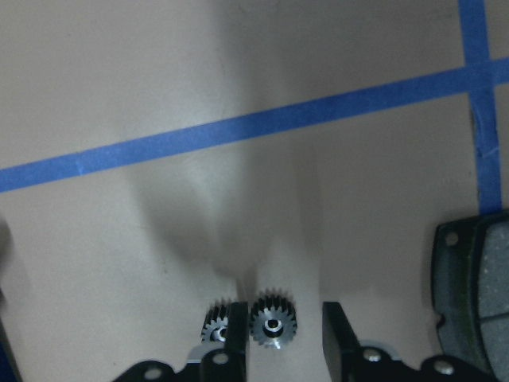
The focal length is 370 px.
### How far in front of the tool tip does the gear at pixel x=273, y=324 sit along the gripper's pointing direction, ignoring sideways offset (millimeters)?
8

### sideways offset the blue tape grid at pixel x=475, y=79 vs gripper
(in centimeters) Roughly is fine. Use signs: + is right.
+8

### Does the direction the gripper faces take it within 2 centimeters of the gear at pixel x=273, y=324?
Yes.

